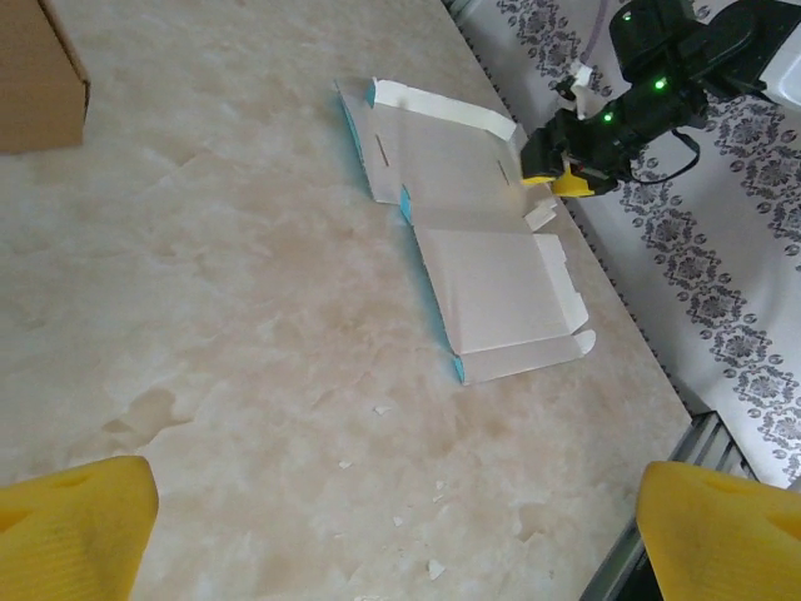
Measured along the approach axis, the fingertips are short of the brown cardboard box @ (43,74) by 9.0 inches.
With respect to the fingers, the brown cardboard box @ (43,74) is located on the left.
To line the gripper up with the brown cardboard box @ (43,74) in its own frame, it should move 7.7 inches to the left and 2.7 inches up.
